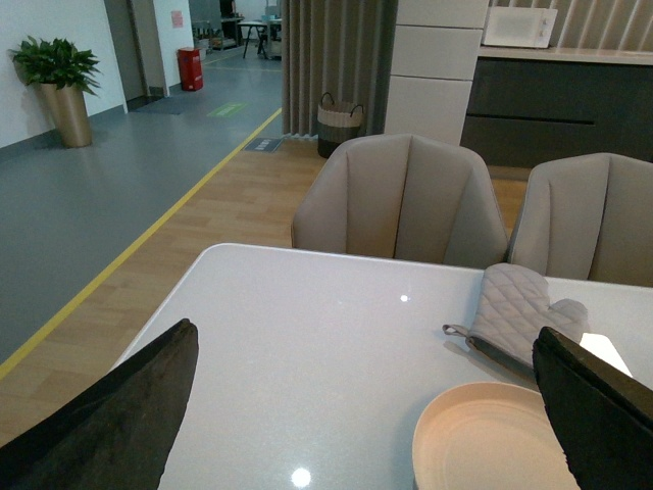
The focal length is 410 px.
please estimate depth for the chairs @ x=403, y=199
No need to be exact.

I'd say 0.87 meters.

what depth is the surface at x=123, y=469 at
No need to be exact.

About 0.07 meters from the camera.

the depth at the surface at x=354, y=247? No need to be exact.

That's 0.90 meters.

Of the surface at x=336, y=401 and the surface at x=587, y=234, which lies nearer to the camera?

Should be the surface at x=336, y=401.

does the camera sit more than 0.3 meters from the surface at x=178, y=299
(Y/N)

Y.

